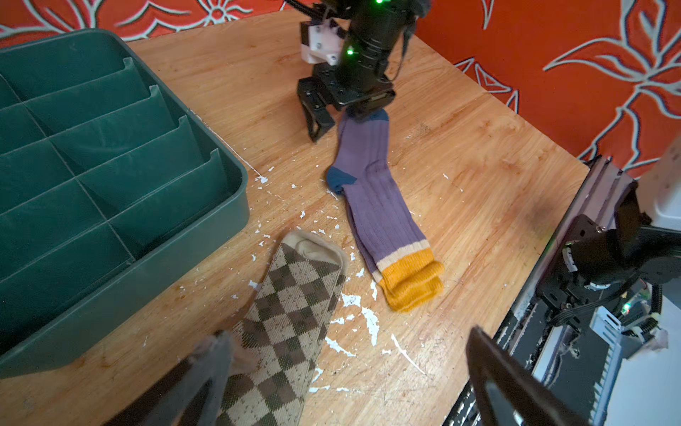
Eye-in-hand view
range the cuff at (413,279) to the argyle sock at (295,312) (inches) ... 5.8
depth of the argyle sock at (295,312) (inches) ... 10.2
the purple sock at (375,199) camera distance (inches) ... 13.8
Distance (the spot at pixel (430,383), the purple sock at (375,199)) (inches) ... 8.5
